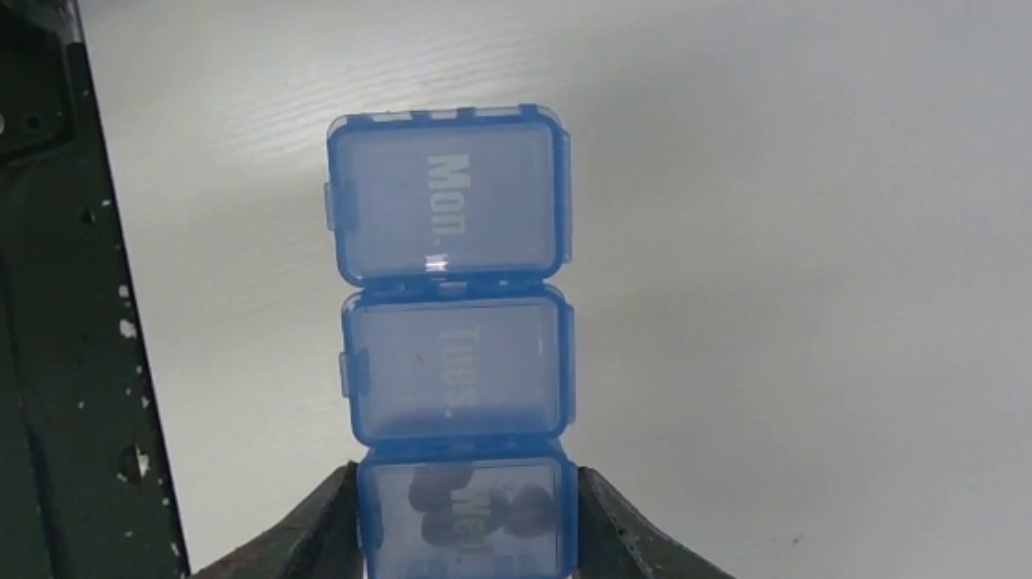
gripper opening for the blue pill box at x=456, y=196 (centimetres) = 3
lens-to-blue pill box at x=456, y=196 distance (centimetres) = 12
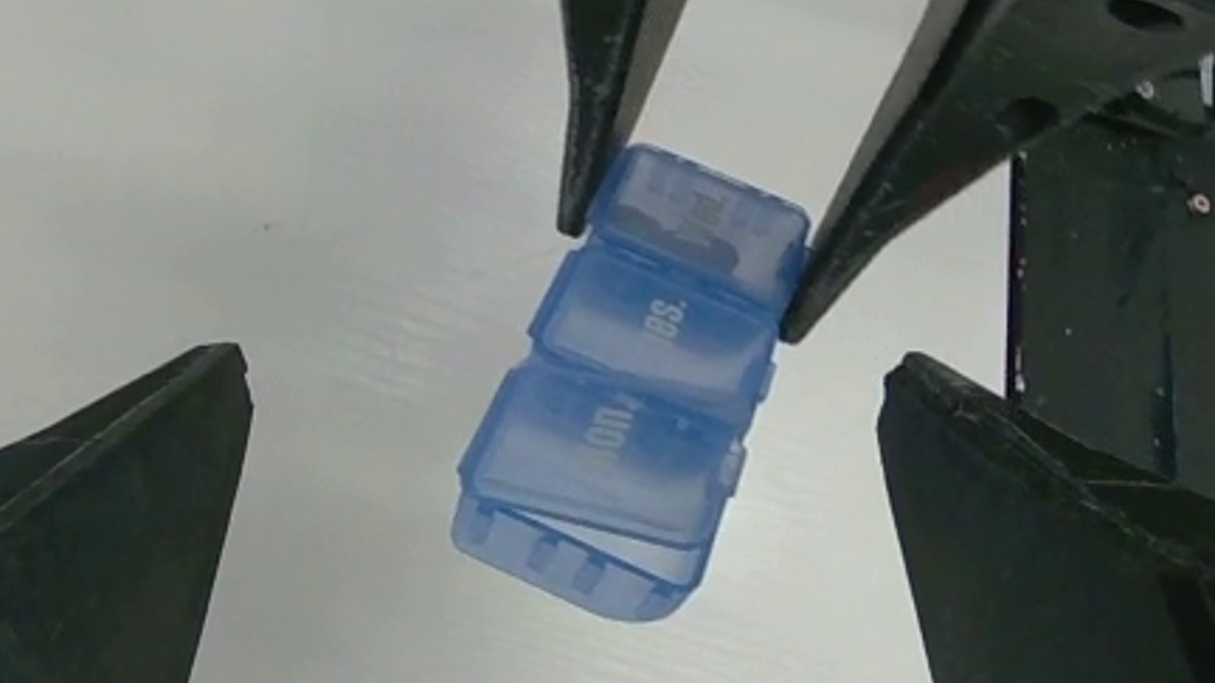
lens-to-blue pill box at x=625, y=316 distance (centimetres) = 19
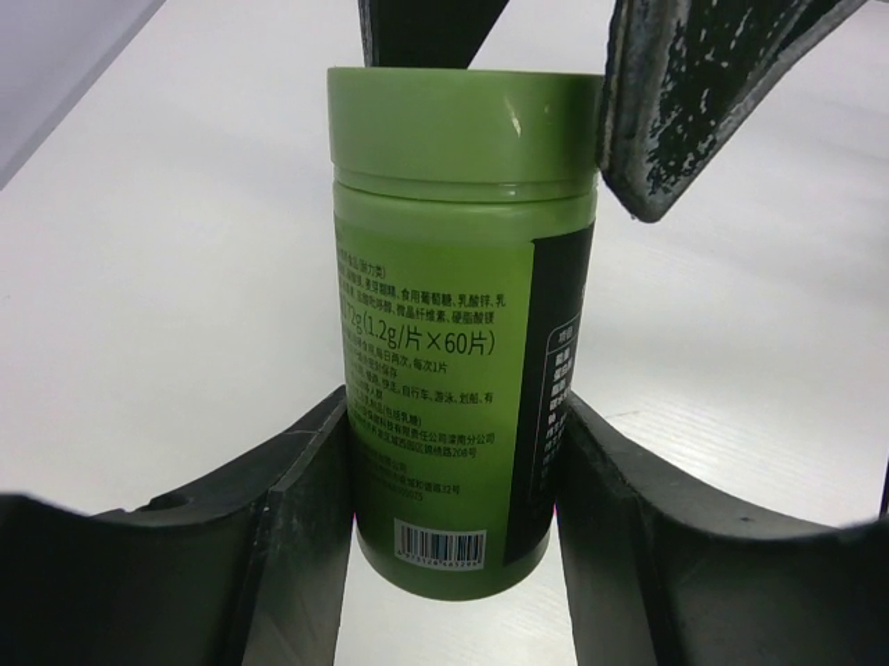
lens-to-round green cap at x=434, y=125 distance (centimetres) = 8
